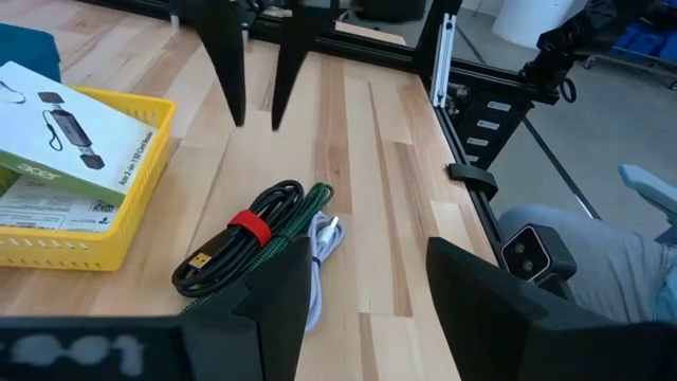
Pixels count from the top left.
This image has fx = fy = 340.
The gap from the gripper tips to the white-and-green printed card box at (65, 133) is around 251 mm.
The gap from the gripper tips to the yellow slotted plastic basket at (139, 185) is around 189 mm.
